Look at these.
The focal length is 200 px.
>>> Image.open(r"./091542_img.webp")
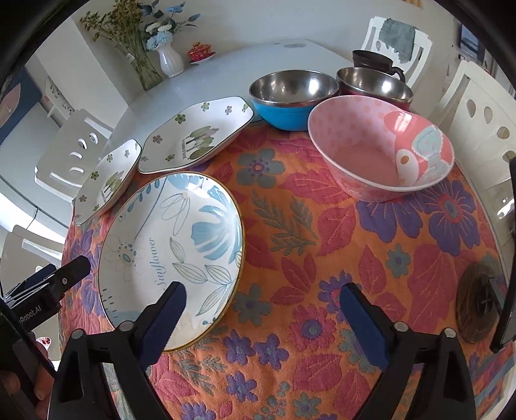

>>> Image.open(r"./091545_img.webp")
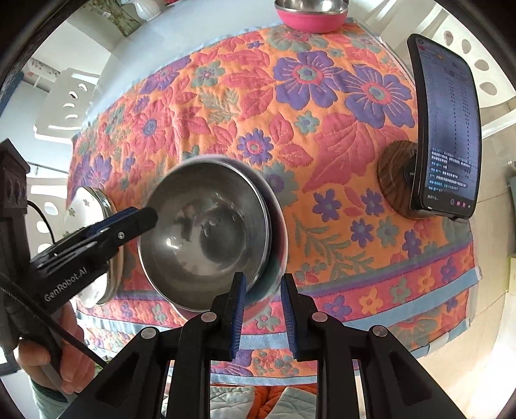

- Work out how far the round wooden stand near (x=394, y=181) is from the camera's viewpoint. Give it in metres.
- 0.170 m
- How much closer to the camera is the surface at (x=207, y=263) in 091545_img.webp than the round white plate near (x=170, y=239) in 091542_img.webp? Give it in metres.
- 0.060 m
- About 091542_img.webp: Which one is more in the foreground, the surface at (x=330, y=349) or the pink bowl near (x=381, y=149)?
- the surface at (x=330, y=349)
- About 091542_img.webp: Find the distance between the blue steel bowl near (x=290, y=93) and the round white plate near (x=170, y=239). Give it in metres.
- 0.256 m
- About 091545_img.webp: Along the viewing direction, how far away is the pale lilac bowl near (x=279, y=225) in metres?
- 0.133 m
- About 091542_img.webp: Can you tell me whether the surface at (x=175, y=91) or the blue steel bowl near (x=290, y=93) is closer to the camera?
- the blue steel bowl near (x=290, y=93)
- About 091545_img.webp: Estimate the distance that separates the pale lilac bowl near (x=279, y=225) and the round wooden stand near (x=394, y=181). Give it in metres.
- 0.141 m
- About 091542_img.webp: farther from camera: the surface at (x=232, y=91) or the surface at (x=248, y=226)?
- the surface at (x=232, y=91)
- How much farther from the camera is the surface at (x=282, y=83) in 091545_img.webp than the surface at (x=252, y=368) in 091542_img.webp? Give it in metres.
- 0.066 m
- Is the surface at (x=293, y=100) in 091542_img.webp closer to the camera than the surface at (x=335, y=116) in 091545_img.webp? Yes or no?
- no
